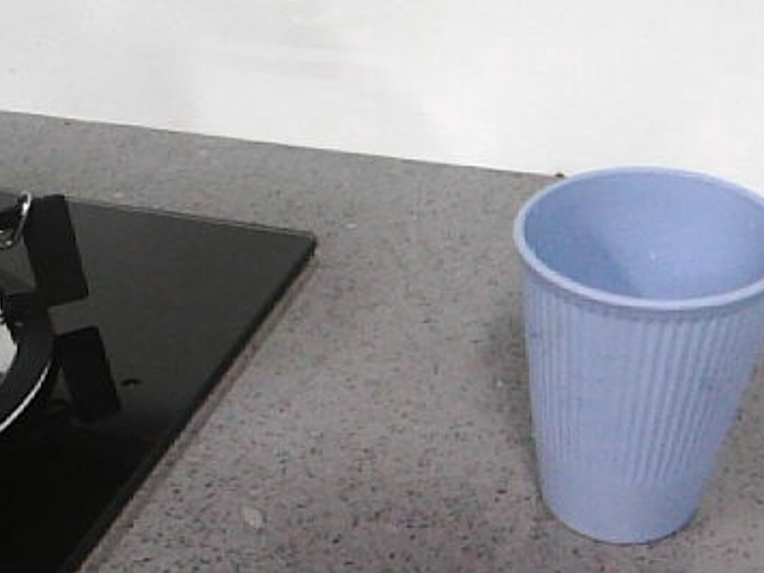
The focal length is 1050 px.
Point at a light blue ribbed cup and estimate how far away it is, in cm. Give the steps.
Pixel: (655, 268)
Edge pixels: (554, 511), (681, 170)
Apparent span = sqrt((681 - 554)^2 + (511 - 170)^2) = 364 px
Actual span: about 12.1 cm
Distance = focal length * actual span / apparent span = 1050 * 12.1 / 364 = 34.9 cm
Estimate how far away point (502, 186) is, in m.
0.566
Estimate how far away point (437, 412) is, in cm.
42.5
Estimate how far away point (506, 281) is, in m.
0.497
